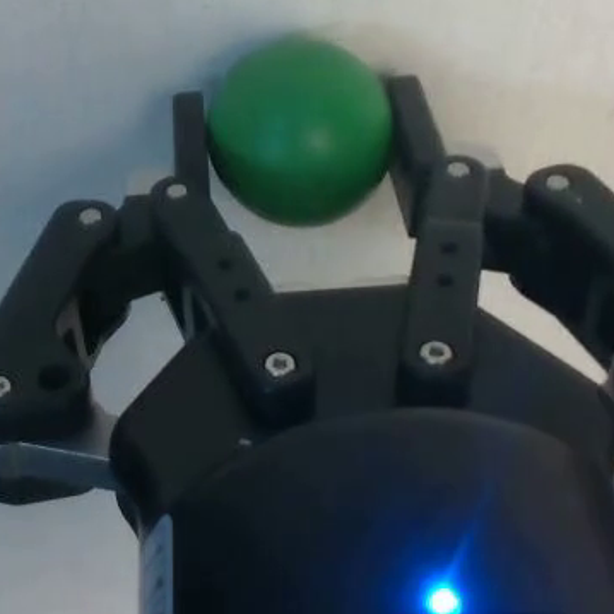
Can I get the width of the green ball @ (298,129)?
4.6 cm

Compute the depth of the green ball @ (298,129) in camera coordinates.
23.4 cm

